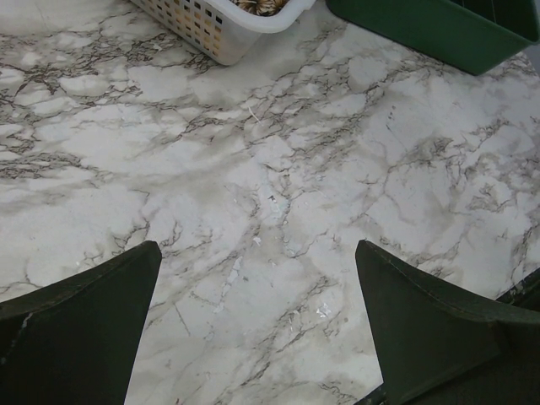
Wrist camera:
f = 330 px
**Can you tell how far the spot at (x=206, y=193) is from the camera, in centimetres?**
31.4 centimetres.

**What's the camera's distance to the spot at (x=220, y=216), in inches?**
12.3 inches.

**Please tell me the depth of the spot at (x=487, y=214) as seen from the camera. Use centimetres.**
44.2 centimetres.

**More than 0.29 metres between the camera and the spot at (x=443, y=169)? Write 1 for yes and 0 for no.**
1

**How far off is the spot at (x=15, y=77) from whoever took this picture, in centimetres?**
28.3 centimetres.

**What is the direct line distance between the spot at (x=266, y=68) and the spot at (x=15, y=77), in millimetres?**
240 millimetres.

